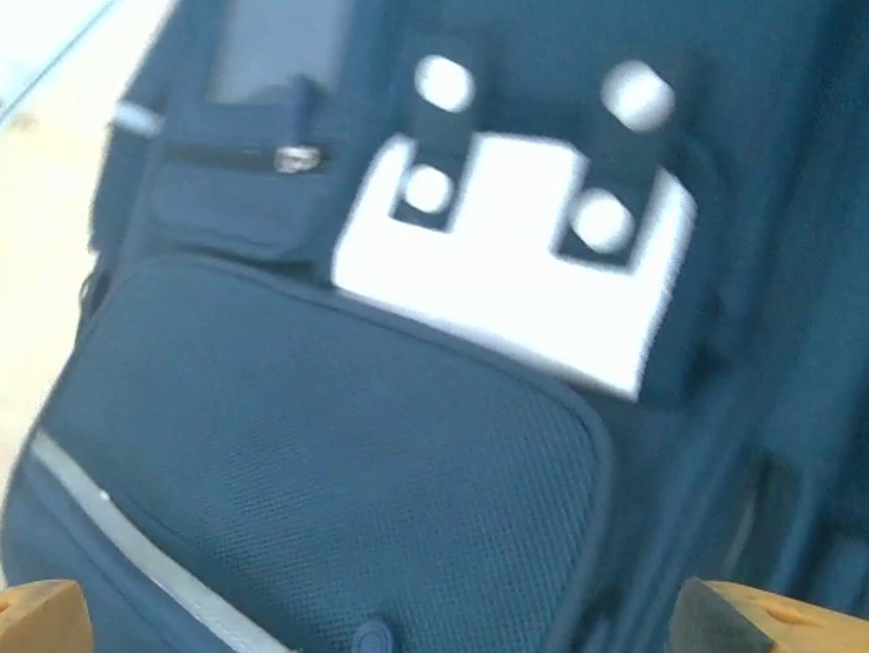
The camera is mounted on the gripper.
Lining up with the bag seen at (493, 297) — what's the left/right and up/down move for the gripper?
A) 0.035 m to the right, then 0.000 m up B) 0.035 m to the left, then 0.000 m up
A
